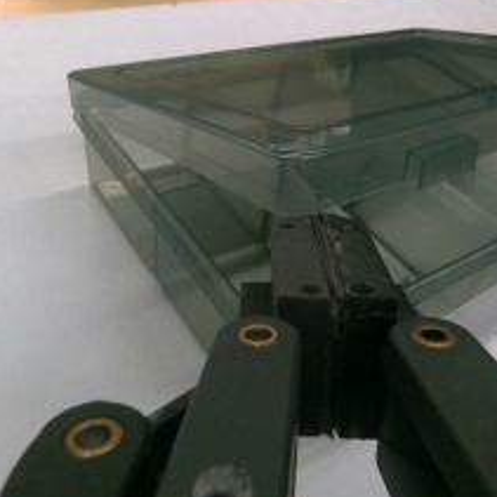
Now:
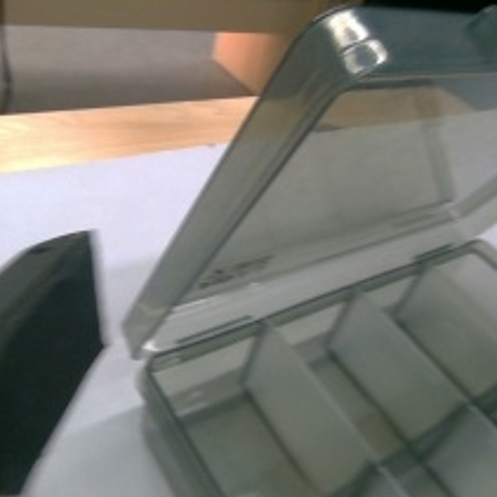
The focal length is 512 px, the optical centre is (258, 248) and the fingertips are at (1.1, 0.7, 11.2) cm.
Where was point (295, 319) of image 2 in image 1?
[236, 84]
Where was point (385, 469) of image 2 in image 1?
[290, 165]
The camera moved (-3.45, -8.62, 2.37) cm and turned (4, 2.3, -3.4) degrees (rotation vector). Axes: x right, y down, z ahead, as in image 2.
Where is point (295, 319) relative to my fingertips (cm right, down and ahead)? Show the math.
Match in image 1: (236, 84)
Lens distortion: small
Corrected for the turn = (236, 84) rotated by (-4, -2.3, 3.4) degrees = (225, 121)
Parallax in y = 121 - 319 = -198 px
Pixels from centre = 121 - 248 = -127 px
Depth = (focal length * move down - pixels from centre * move ahead) / parallax = (512 * (-8.62) - (-127) * 2.37) / (-198) = (-4413.44 - (-300.99)) / (-198) = -4112.45 / (-198) = 20.8 cm
Right of the camera = (x - centre x) * depth / focal length = (295 - 258) * 20.8 / 512 = 1.5 cm
Down from the camera = (y - centre y) * depth / focal length = (319 - 248) * 20.8 / 512 = 2.9 cm
Offset = (right, down, depth) - fingertips = (1.5, 2.9, 20.8) - (1.1, 0.7, 11.2) = (0.4, 2.2, 9.6) cm
Is that point where the fingertips would close? no
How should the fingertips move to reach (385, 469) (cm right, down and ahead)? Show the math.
Match in image 1: (290, 165)
Lens distortion: small
Corrected for the turn = (290, 165) rotated by (-4, -2.3, 3.4) degrees = (273, 203)
Parallax in y = 203 - 469 = -266 px
Pixels from centre = 203 - 248 = -45 px
Depth = (focal length * move down - pixels from centre * move ahead) / parallax = (512 * (-8.62) - (-45) * 2.37) / (-266) = (-4413.44 - (-106.65)) / (-266) = -4306.79 / (-266) = 16.2 cm
Right of the camera = (x - centre x) * depth / focal length = (385 - 258) * 16.2 / 512 = 4.0 cm
Down from the camera = (y - centre y) * depth / focal length = (469 - 248) * 16.2 / 512 = 7.0 cm
Offset = (right, down, depth) - fingertips = (4.0, 7.0, 16.2) - (1.1, 0.7, 11.2) = (2.9, 6.3, 5.0) cm
Is that point where the fingertips would close? no
